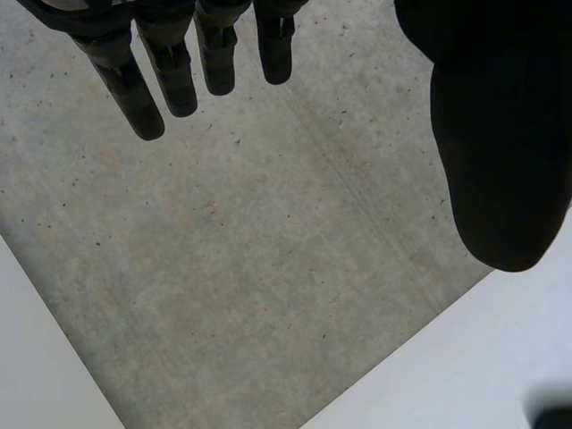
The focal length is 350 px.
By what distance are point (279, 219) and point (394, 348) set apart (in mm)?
320

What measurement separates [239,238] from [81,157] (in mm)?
319

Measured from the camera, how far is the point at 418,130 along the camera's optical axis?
70.9 centimetres

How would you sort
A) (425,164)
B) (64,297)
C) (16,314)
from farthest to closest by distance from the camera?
(425,164) → (64,297) → (16,314)

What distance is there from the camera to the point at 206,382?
23.83 inches

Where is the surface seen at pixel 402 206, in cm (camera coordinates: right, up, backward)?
(22.6, 2.2, -68.5)

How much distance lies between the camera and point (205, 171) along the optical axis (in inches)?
25.55

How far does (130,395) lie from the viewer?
590mm

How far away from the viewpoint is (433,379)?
49.3 centimetres

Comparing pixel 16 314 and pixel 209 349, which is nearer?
pixel 16 314

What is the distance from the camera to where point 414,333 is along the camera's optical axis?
653mm

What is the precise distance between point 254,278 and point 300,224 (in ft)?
0.428

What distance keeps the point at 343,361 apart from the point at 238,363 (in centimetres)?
19.0

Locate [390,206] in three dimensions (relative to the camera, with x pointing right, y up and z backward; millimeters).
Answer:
(201, 22, -682)

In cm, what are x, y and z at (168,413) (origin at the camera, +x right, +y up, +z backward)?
(-20.2, -33.4, -59.3)

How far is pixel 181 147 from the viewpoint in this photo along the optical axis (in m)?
0.650

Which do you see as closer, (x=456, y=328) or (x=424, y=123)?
(x=456, y=328)

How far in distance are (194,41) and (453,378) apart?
0.712 m

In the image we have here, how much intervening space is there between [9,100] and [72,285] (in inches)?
13.98

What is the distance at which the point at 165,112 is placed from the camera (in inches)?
25.87

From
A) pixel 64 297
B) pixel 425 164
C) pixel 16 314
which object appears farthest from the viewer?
pixel 425 164

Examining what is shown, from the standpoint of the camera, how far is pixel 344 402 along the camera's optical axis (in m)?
0.592
